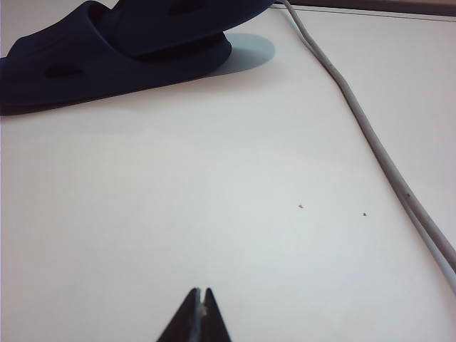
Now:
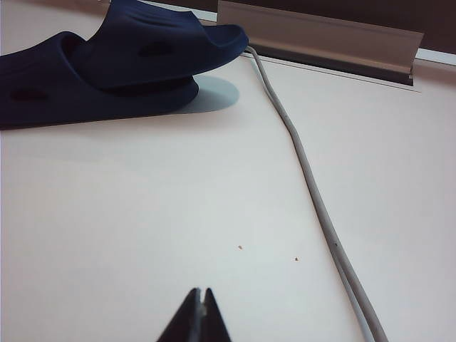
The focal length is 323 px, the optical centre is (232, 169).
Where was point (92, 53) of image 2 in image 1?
[119, 20]
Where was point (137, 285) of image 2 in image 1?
[197, 251]
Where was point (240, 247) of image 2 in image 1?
[300, 206]
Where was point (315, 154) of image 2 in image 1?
[369, 103]
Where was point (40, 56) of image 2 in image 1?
[68, 29]
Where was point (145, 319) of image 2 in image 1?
[211, 285]
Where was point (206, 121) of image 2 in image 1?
[244, 80]
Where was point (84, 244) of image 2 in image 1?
[138, 215]
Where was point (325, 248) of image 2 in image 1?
[395, 201]
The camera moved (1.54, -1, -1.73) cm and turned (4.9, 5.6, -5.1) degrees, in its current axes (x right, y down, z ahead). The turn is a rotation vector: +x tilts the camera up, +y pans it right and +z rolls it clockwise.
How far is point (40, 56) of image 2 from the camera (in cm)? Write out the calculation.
In image 1: (68, 29)
Lens distortion: small
With the camera's turn undone = (68, 29) rotated by (-4.9, -5.6, 5.1) degrees = (45, 39)
Shift in y = 39 - 56 = -17 px
Pixels from centre = 39 - 169 = -130 px
Depth = (focal length * move down - pixels from centre * move ahead) / shift = (323 * (-1) - (-130) * (-1.73)) / (-17) = (-323 - 224.9) / (-17) = -547.9 / (-17) = 32.2 cm
